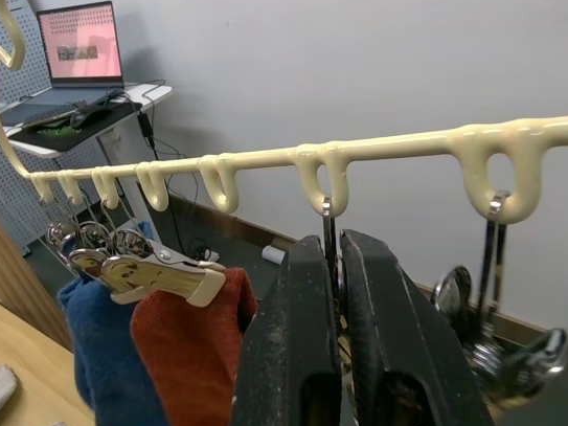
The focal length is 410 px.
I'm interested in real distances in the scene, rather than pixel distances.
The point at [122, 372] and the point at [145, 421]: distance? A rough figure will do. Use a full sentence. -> Taking depth into account, the point at [122, 372] and the point at [145, 421] are 0.04 meters apart.
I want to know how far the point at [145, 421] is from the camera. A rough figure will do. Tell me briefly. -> The point at [145, 421] sits 0.26 meters from the camera.
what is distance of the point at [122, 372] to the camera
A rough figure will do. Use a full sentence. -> The distance from the camera to the point at [122, 372] is 0.24 meters.
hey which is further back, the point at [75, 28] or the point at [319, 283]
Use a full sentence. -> Comparing how far the point at [75, 28] and the point at [319, 283] are from the camera, the farther is the point at [75, 28].
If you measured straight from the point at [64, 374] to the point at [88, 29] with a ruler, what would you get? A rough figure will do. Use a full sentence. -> Between the point at [64, 374] and the point at [88, 29], the distance is 1.18 meters.
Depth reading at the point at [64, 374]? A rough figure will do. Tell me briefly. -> The depth of the point at [64, 374] is 0.38 meters.
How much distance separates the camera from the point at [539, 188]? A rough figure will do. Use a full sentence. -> Relative to the camera, the point at [539, 188] sits at a depth of 0.07 meters.
